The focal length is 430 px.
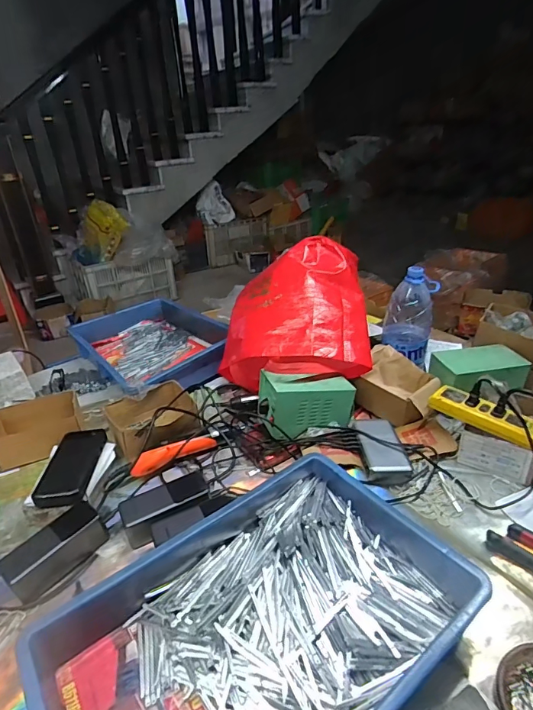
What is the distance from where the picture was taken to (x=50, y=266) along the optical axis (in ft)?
8.28

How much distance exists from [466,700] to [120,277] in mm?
2395

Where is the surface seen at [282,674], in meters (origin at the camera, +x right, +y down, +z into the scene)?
(0.017, 0.325, 0.437)

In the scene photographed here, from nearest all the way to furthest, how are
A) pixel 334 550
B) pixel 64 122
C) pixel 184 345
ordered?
pixel 334 550
pixel 184 345
pixel 64 122

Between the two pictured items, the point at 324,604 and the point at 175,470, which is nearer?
the point at 324,604

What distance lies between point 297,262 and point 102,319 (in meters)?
0.58

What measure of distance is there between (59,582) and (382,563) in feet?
1.42

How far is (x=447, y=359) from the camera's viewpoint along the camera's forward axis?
841mm

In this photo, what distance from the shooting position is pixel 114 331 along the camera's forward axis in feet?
3.90

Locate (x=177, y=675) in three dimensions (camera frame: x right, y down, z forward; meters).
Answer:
(-0.096, 0.346, 0.465)

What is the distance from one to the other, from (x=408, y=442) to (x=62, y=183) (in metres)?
2.50

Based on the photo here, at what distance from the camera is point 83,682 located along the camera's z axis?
469mm

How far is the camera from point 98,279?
239.8cm

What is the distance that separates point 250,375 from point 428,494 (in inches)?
14.86

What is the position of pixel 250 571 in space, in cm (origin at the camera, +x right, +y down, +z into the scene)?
(-2.0, 26.9, 53.4)

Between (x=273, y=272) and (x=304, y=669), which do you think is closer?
(x=304, y=669)

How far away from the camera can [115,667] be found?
481mm

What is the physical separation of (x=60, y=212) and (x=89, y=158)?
1.172 ft

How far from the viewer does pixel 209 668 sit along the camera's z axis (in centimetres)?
46.4

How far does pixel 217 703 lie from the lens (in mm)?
438

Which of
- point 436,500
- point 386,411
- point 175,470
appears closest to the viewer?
point 436,500

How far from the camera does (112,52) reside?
7.723ft

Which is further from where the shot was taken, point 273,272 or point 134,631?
point 273,272
